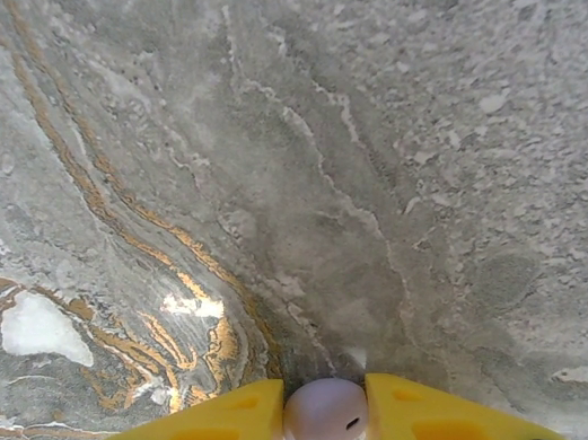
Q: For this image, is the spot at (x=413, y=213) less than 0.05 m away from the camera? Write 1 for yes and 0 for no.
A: 0
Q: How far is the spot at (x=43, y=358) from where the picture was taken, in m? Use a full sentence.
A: Looking through the camera, the spot at (x=43, y=358) is about 0.102 m away.
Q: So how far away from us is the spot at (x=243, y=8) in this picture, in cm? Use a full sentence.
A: Seen from the camera, the spot at (x=243, y=8) lies at a depth of 7.1 cm.
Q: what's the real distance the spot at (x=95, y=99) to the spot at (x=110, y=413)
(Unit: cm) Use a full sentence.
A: The direct distance between the spot at (x=95, y=99) and the spot at (x=110, y=413) works out to 7.2 cm.
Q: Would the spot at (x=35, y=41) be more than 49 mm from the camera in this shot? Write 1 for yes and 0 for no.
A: 1
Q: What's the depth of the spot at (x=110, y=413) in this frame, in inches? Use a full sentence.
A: In this image, the depth of the spot at (x=110, y=413) is roughly 4.1 in.
